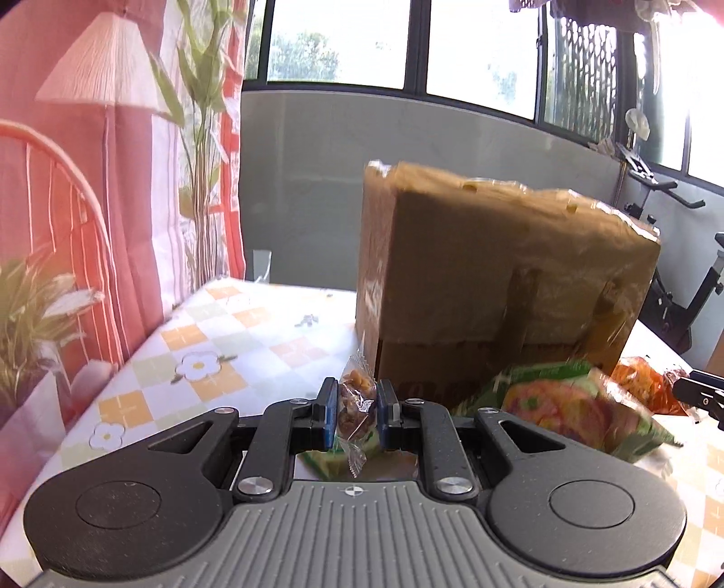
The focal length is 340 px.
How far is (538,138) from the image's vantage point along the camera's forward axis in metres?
1.403

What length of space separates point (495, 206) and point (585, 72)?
7.617 ft

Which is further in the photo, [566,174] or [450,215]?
[566,174]

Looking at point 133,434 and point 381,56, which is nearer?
point 133,434

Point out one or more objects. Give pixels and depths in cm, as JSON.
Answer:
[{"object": "checked flower cloth", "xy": [195, 358], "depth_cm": 37.3}, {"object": "pink printed curtain", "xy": [91, 181], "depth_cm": 27.2}, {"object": "tall cardboard box", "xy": [489, 272], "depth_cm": 24.0}, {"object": "green snack bag", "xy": [570, 407], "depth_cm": 16.4}]

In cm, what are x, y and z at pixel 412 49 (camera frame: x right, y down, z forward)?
(28.5, -125.4, 127.9)

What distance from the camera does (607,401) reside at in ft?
0.515

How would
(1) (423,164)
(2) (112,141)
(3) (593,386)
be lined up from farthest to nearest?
(1) (423,164) > (2) (112,141) > (3) (593,386)

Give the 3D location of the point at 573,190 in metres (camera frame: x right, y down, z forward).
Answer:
(1.234, -0.654, 1.538)

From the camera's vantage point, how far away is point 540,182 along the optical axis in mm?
1510

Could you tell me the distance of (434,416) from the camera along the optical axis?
0.314ft

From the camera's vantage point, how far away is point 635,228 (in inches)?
9.02

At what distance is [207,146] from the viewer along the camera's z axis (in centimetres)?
55.9

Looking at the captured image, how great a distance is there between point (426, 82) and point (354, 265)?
3.278ft

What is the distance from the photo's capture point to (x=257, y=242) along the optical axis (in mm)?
1523

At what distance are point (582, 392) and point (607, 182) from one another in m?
2.081

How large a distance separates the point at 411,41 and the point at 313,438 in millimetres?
1790

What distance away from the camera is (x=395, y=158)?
1409 millimetres
